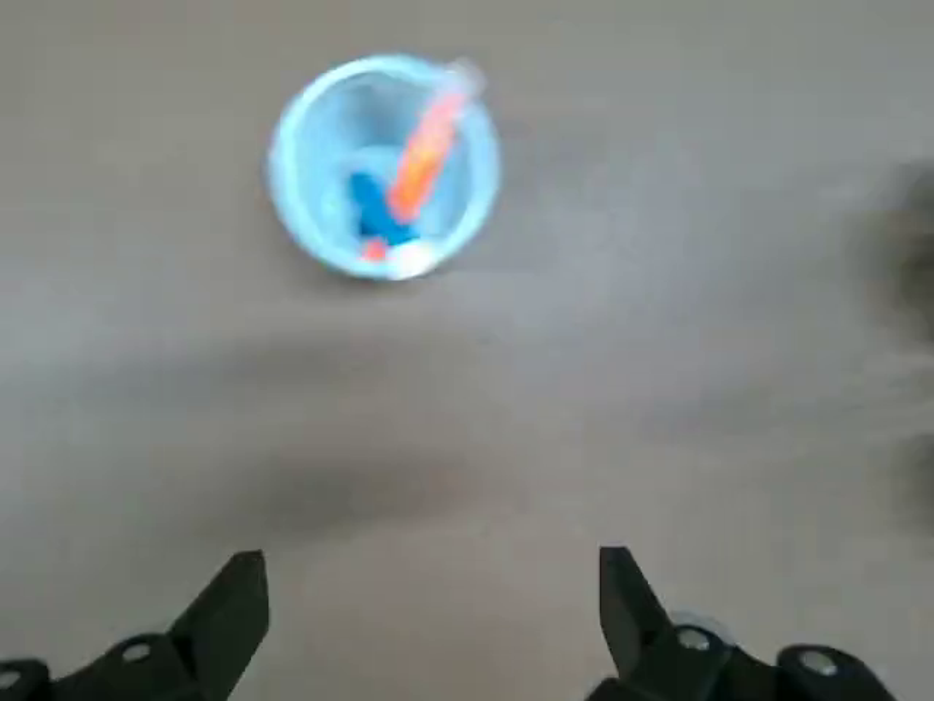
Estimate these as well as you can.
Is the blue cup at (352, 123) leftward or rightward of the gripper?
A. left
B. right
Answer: A
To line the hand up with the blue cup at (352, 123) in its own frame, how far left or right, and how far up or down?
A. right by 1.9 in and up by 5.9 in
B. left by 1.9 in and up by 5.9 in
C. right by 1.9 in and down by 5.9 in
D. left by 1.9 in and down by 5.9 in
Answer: B
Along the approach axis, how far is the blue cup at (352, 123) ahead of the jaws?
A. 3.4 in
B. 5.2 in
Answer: B
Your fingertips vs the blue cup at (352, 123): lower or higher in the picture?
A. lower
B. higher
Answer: A
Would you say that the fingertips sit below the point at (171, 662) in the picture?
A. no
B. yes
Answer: A
